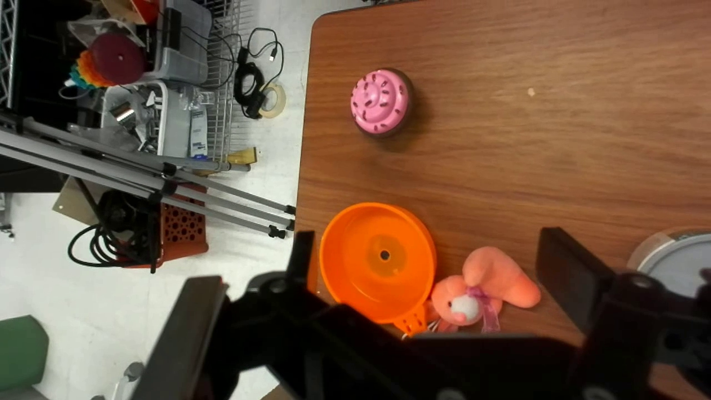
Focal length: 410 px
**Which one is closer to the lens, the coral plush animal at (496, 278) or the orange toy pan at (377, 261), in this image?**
coral plush animal

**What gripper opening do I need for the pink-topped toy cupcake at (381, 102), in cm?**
4.2

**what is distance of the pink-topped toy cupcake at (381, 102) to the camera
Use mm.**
274

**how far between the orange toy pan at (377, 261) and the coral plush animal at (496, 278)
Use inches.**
3.7

